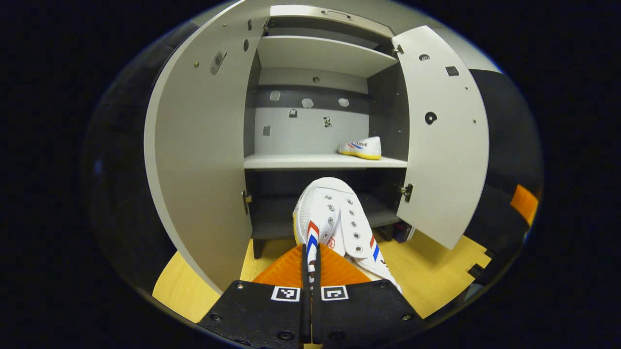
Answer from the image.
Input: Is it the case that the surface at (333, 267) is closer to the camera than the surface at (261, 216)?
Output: Yep
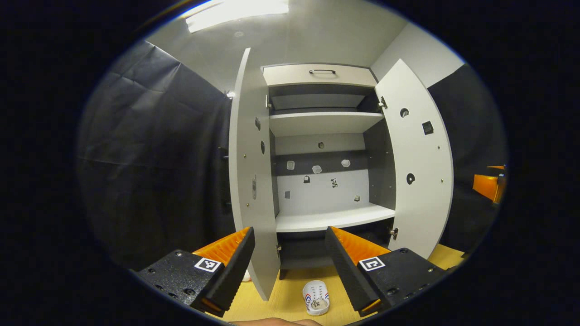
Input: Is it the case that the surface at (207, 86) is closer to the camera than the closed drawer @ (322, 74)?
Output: Nope
